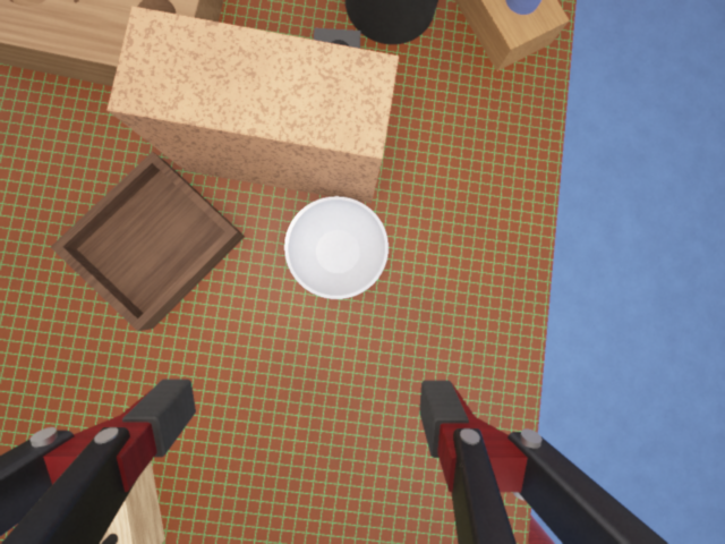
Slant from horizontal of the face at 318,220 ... 44°
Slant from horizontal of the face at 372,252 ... 43°
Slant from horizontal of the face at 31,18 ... 0°
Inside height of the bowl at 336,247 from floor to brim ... 0.03 metres
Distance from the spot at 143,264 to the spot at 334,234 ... 0.17 metres
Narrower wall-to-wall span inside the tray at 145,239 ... 0.09 metres
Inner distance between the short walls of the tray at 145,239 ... 0.10 metres
